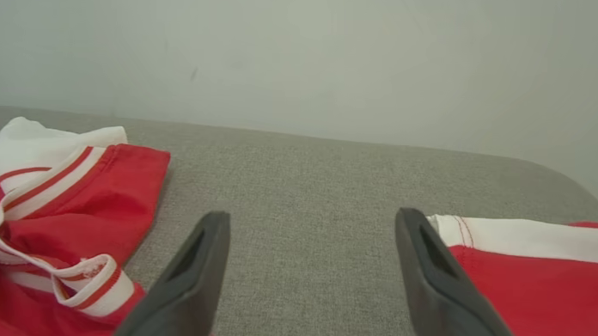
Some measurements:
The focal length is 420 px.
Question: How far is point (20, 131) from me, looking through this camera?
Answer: 0.300m

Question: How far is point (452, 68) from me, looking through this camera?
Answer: 0.520m

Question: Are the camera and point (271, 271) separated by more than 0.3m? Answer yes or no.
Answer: No

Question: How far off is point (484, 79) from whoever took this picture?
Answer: 0.520m

